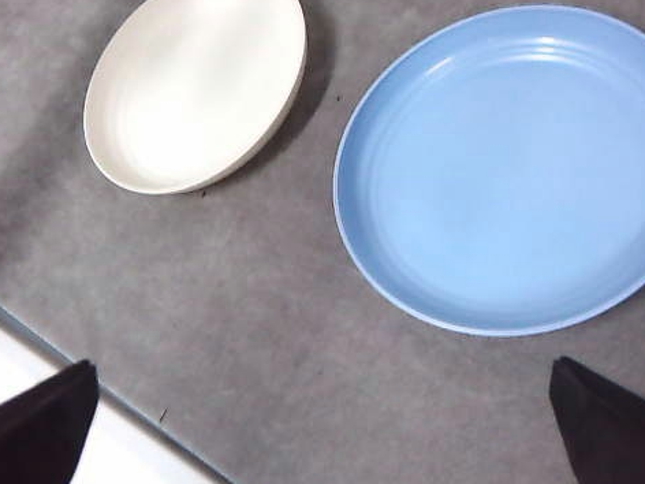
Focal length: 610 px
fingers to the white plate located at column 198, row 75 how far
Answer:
41.8 cm
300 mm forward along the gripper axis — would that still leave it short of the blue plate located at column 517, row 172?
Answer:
no
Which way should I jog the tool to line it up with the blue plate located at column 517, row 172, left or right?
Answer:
right
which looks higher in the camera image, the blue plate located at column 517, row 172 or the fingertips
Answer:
the blue plate located at column 517, row 172
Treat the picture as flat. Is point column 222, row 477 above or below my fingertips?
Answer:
below
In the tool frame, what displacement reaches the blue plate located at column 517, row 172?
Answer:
right by 11.1 cm, down by 2.5 cm, forward by 24.0 cm
